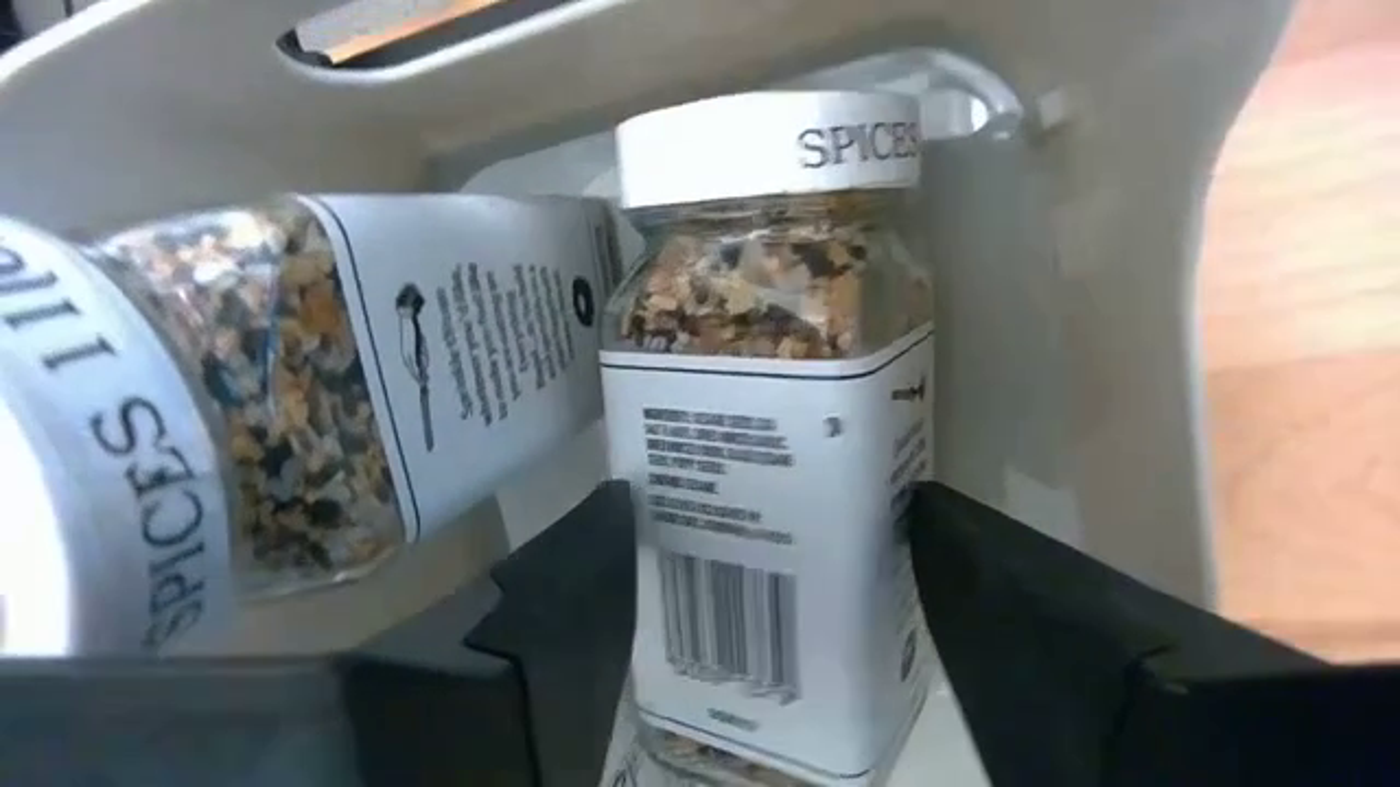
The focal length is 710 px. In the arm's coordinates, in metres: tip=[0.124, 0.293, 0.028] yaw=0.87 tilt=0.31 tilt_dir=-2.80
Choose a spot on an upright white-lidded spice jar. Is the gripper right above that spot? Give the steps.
Upright white-lidded spice jar: at (766, 416)
Going straight down, the gripper lands at: (771, 524)
Offset right in the image ~ 0.002 m
Offset up in the image ~ 0.020 m
Image right, in the arm's axes = (cos(yaw), sin(yaw)) = (cos(0.87), sin(0.87)) = (0.645, 0.764)
Image up, in the arm's axes = (-sin(yaw), cos(yaw)) = (-0.764, 0.645)
Move = offset right * image right + offset up * image up = 0.002 * (0.645, 0.764) + 0.020 * (-0.764, 0.645) = (-0.014, 0.014) m
New position = tip + move = (0.124, 0.293) + (-0.014, 0.014) = (0.110, 0.307) m
Distance to move = sqrt((-0.014)**2 + 0.014**2) = 0.01980 m
Lined up (within 0.02 m)? 0.01980 < 0.02, so yes
